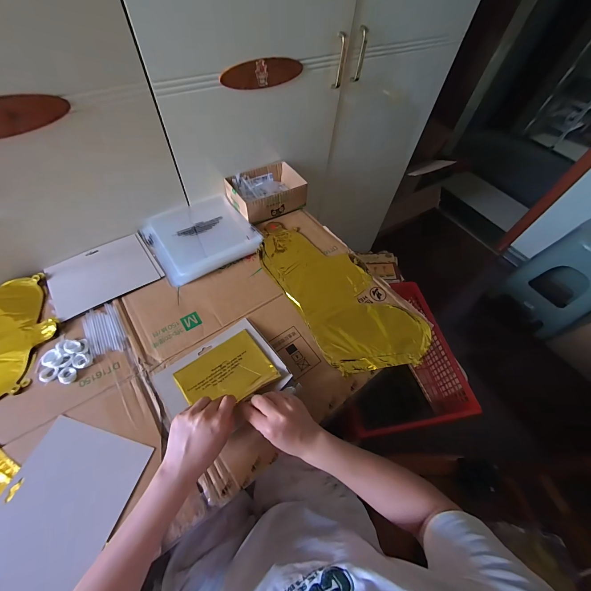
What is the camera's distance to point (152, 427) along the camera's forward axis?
0.423 meters

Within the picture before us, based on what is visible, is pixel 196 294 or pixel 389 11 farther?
pixel 389 11

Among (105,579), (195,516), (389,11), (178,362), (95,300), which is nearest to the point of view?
(105,579)

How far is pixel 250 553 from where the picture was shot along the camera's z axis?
1.249 feet

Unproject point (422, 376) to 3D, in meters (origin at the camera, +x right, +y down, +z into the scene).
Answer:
(0.462, 0.296, 0.962)

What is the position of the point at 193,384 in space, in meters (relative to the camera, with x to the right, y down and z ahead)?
(-0.174, 0.152, 0.452)

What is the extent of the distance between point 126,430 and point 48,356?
201 millimetres

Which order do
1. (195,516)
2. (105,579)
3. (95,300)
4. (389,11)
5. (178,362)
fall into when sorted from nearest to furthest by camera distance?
1. (105,579)
2. (195,516)
3. (178,362)
4. (95,300)
5. (389,11)

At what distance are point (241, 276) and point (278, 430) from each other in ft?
1.125

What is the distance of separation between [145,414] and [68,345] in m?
0.196

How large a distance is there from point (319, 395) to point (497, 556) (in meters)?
0.275

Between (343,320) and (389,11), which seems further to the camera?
(389,11)

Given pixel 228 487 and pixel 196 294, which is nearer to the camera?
pixel 228 487

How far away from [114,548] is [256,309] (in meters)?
0.379

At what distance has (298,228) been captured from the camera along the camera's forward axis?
689 millimetres

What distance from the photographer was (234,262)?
61.5 cm

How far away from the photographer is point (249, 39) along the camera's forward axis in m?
0.575

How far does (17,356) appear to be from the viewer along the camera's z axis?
1.518 ft

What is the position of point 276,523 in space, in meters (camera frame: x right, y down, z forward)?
(-0.032, 0.376, 0.436)

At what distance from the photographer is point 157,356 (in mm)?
485

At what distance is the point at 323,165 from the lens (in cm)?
84.7

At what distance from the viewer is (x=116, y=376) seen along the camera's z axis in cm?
46.3

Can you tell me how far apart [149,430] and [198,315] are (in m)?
0.210
